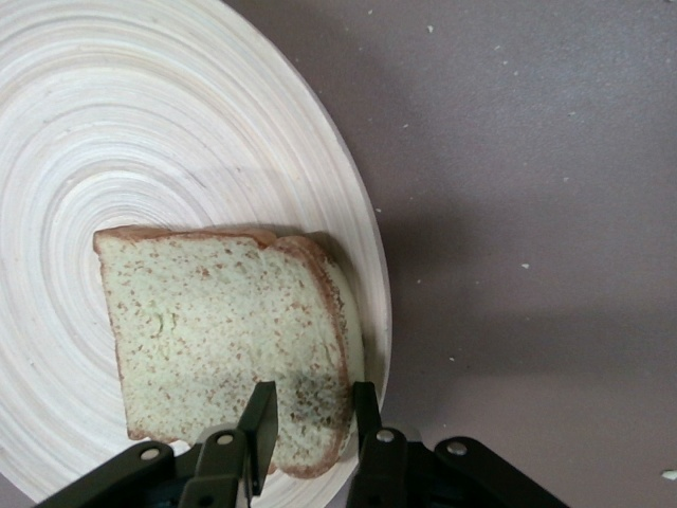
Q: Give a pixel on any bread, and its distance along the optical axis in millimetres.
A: (212, 329), 195 millimeters
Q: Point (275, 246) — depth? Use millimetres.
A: around 173 millimeters
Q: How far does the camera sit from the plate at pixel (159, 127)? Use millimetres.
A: around 196 millimeters
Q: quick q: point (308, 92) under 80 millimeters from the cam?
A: no
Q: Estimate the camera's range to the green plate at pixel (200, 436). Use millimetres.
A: not found
